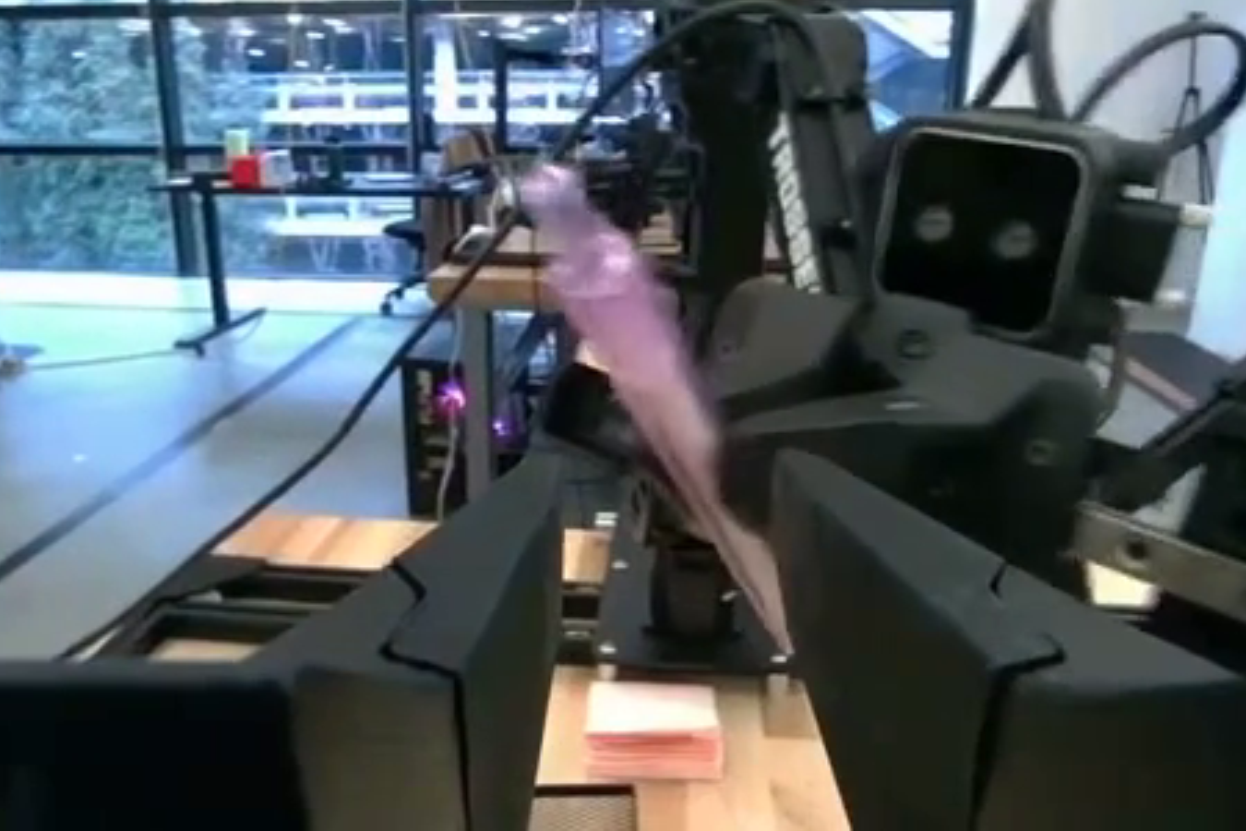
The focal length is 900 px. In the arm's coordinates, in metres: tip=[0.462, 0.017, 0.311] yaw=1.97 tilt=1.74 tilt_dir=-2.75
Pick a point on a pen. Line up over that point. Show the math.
Pen: pixel (643, 375)
Spot straight below the gripper: (675, 498)
Error right in the image: about -0.004 m
Error up in the image: about 0.004 m
Image right, in the arm's axes = (cos(yaw), sin(yaw)) = (cos(1.97), sin(1.97)) = (-0.389, 0.921)
Image up, in the arm's axes = (-sin(yaw), cos(yaw)) = (-0.921, -0.389)
Move = error right * image right + error up * image up = -0.004 * (-0.389, 0.921) + 0.004 * (-0.921, -0.389) = (-0.002, -0.005) m
Goal = tip + move = (0.462, 0.017) + (-0.002, -0.005) = (0.460, 0.012) m
Length of the move = sqrt((-0.002)^2 + (-0.005)^2) = 0.005 m
Lined up before moving (within 0.02 m)? 0.005 < 0.02, so yes
